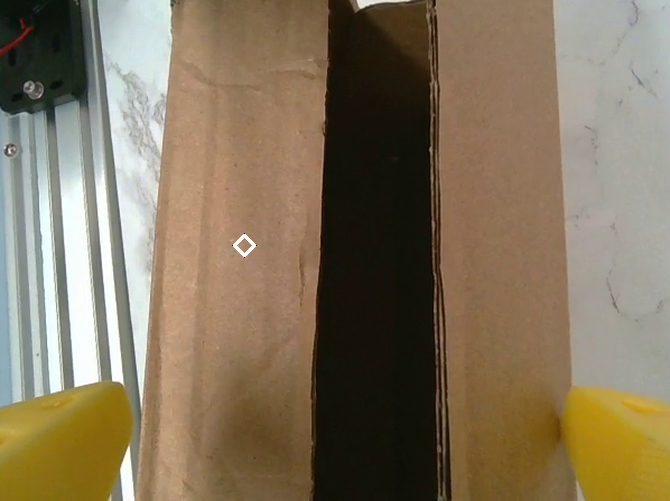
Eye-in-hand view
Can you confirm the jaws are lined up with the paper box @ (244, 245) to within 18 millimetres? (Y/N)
N
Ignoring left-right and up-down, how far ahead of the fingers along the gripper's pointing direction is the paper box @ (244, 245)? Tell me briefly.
Roughly 27 millimetres.
